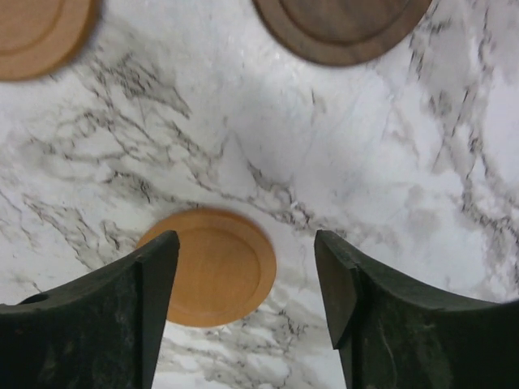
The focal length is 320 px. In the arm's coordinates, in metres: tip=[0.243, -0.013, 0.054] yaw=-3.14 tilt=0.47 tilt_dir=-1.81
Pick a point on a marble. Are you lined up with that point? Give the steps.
Marble: at (182, 109)
Where the gripper would land: (239, 198)
Error right in the image ~ -0.028 m
Error up in the image ~ 0.051 m
Image right, in the arm's axes = (cos(yaw), sin(yaw)) = (cos(-3.14), sin(-3.14)) = (-1.000, -0.002)
Image up, in the arm's axes = (-sin(yaw), cos(yaw)) = (0.002, -1.000)
Move = error right * image right + error up * image up = -0.028 * (-1.000, -0.002) + 0.051 * (0.002, -1.000) = (0.028, -0.051) m
Goal = tip + move = (0.243, -0.013) + (0.028, -0.051) = (0.271, -0.064) m
Length of the move = sqrt(0.028**2 + (-0.051)**2) = 0.058 m
Lined up (within 0.02 m)? 0.058 >= 0.02, so no
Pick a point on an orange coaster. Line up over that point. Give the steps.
Orange coaster: at (225, 269)
Where the gripper would land: (239, 198)
Error right in the image ~ -0.010 m
Error up in the image ~ -0.048 m
Image right, in the arm's axes = (cos(yaw), sin(yaw)) = (cos(-3.14), sin(-3.14)) = (-1.000, -0.002)
Image up, in the arm's axes = (-sin(yaw), cos(yaw)) = (0.002, -1.000)
Move = error right * image right + error up * image up = -0.010 * (-1.000, -0.002) + (-0.048) * (0.002, -1.000) = (0.010, 0.048) m
Goal = tip + move = (0.243, -0.013) + (0.010, 0.048) = (0.253, 0.035) m
Length of the move = sqrt(0.010**2 + 0.048**2) = 0.049 m
Lined up to begin with (within 0.02 m)? 0.049 >= 0.02, so no
